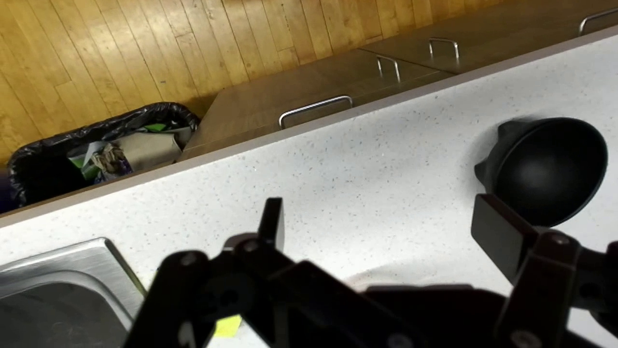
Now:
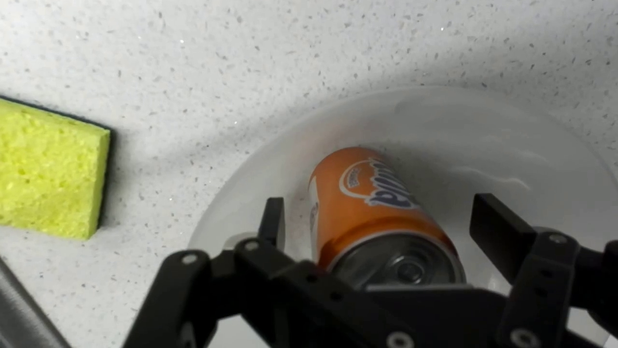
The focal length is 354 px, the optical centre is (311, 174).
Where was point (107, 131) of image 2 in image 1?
hidden
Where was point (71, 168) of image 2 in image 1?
hidden
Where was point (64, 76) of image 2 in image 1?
hidden
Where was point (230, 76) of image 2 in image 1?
hidden
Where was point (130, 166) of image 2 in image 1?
hidden
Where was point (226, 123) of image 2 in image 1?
hidden
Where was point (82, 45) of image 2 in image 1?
hidden
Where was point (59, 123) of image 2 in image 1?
hidden
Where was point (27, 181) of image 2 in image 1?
hidden
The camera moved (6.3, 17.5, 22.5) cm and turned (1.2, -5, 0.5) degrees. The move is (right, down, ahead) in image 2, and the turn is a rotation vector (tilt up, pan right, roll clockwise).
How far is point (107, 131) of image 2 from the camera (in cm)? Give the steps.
In image 1: hidden, so can't triangulate
Depth ≈ 19.6 cm
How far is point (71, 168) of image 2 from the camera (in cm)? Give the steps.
In image 1: hidden, so can't triangulate
Depth ≈ 19.4 cm
